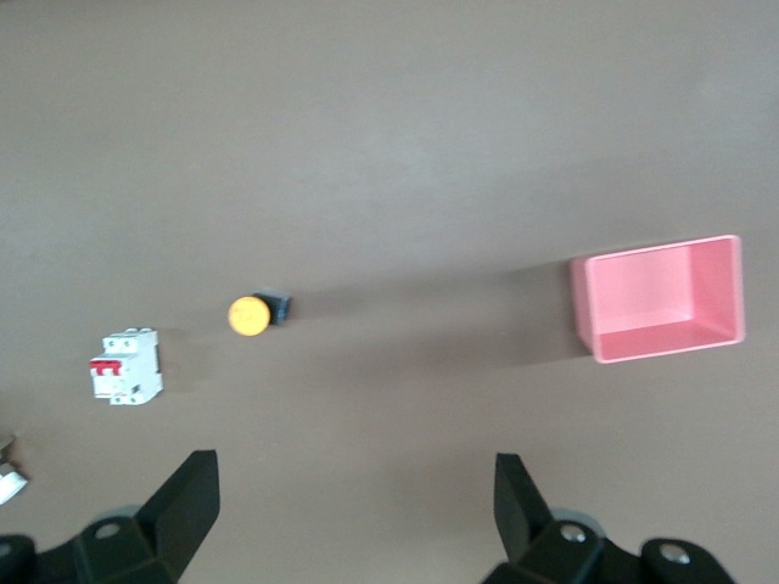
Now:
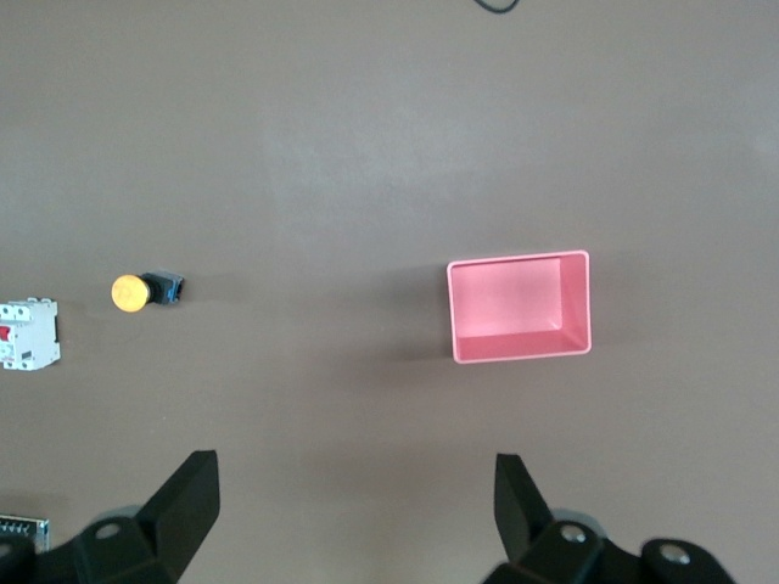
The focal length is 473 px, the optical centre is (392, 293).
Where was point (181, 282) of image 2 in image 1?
[289, 301]
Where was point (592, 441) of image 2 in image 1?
[729, 434]
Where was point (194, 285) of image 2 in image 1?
[301, 302]
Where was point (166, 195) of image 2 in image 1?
[267, 210]
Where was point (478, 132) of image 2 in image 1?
[596, 118]
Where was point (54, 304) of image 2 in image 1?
[154, 334]
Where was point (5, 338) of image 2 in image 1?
[117, 373]
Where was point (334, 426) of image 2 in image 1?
[455, 439]
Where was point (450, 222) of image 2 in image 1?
[571, 215]
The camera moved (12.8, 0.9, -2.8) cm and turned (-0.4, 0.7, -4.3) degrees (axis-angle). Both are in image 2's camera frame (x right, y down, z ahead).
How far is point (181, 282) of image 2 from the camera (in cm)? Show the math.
Match in image 1: (289, 301)
Lens distortion: small
With the camera's turn undone = (289, 301) rotated by (0.4, -0.7, 4.3) degrees = (283, 290)
Shift in x = 283 − 181 = 102 px
Pixels from centre = 283 − 392 = -109 px
Depth = (focal length × move right − pixels from centre × move ahead) ÷ shift = (473 × 12.8 − (-109) × (-2.8)) ÷ 102 = (6054.4 − 305.2) ÷ 102 = 5749.2 ÷ 102 = 56.4 cm
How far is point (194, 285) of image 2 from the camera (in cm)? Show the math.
Match in image 1: (301, 302)
Lens distortion: small
With the camera's turn undone = (301, 302) rotated by (0.4, -0.7, 4.3) degrees = (295, 292)
Shift in x = 295 − 194 = 101 px
Pixels from centre = 295 − 392 = -97 px
Depth = (focal length × move right − pixels from centre × move ahead) ÷ shift = (473 × 12.8 − (-97) × (-2.8)) ÷ 101 = (6054.4 − 271.6) ÷ 101 = 5782.8 ÷ 101 = 57.3 cm
